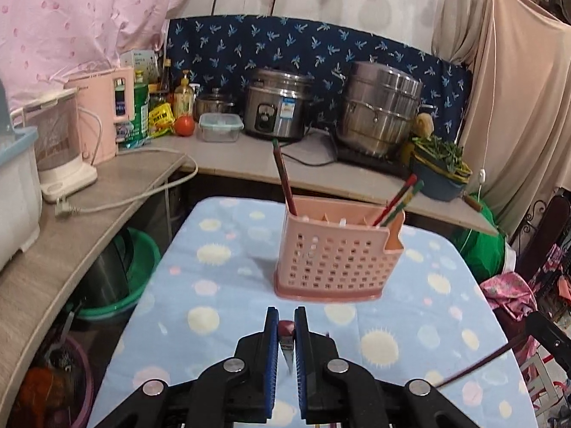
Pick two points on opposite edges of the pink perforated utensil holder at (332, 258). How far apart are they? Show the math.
Real size ≈ 15.7 cm
Edge pixels: (335, 301), (345, 201)
Apparent size = sqrt((345 - 335)^2 + (301 - 201)^2) = 100 px
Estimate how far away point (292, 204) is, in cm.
32.7
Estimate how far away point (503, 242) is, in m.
0.946
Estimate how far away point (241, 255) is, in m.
0.466
